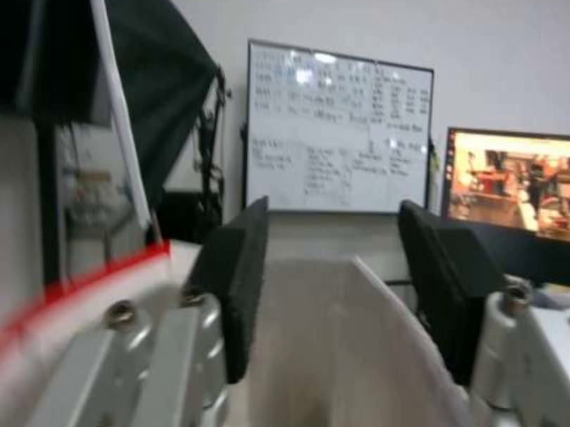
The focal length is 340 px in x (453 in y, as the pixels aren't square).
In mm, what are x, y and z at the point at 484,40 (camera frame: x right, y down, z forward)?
(1458, -947, 2379)

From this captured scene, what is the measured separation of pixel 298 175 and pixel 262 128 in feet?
1.141

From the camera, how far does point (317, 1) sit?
224.8 cm

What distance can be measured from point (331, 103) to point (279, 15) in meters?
0.553

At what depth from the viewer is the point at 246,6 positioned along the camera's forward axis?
7.282 feet

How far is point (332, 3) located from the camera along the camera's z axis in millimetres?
2259

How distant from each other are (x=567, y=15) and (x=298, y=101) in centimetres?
210.5

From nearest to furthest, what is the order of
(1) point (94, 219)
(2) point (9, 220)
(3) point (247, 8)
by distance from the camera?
1. (2) point (9, 220)
2. (1) point (94, 219)
3. (3) point (247, 8)

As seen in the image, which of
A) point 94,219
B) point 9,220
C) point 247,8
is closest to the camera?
point 9,220

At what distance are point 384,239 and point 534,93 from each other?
1403mm

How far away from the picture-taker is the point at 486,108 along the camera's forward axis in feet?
8.011

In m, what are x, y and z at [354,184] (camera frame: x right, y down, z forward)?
(0.506, -0.157, 2.447)

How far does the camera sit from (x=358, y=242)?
8.877 ft

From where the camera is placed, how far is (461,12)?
2340mm

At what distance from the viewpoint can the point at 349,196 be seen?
246.1cm

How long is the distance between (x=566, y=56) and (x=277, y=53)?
2.200 meters

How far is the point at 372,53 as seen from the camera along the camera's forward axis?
2.327m

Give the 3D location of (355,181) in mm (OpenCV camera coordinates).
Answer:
(516, -172, 2446)

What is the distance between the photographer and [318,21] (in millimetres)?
2267

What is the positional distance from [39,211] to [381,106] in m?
2.004

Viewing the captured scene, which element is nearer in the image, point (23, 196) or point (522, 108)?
point (23, 196)

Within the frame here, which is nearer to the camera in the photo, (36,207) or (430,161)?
(36,207)

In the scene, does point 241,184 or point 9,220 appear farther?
point 241,184
